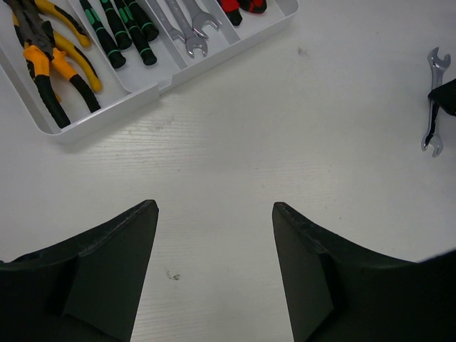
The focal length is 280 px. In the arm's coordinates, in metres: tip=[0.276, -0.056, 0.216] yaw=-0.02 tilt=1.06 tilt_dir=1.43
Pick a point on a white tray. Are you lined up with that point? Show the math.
White tray: at (176, 70)
Where the gripper would land if lowered straight down: (187, 216)
Error right in the image ≈ -0.020 m
Error up in the image ≈ 0.186 m
Image right, in the arm's axes = (cos(yaw), sin(yaw)) = (cos(-0.02), sin(-0.02)) = (1.000, -0.020)
Image up, in the arm's axes = (-sin(yaw), cos(yaw)) = (0.020, 1.000)
Move = error right × image right + error up × image up = -0.020 × (1.000, -0.020) + 0.186 × (0.020, 1.000) = (-0.016, 0.186) m
Target = tip + move = (0.276, -0.056) + (-0.016, 0.186) = (0.260, 0.130) m
Length of the move = √((-0.016)² + 0.186²) = 0.187 m
Lined up (within 0.02 m)? 0.187 ≥ 0.02, so no
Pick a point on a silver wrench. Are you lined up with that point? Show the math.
Silver wrench: at (201, 18)
Where the gripper would land if lowered straight down: (187, 216)
Error right in the image ≈ 0.011 m
Error up in the image ≈ 0.263 m
Image right, in the arm's axes = (cos(yaw), sin(yaw)) = (cos(-0.02), sin(-0.02)) = (1.000, -0.020)
Image up, in the arm's axes = (-sin(yaw), cos(yaw)) = (0.020, 1.000)
Move = error right × image right + error up × image up = 0.011 × (1.000, -0.020) + 0.263 × (0.020, 1.000) = (0.016, 0.263) m
Target = tip + move = (0.276, -0.056) + (0.016, 0.263) = (0.292, 0.207) m
Length of the move = √(0.016² + 0.263²) = 0.263 m
Lined up (within 0.02 m)? 0.263 ≥ 0.02, so no
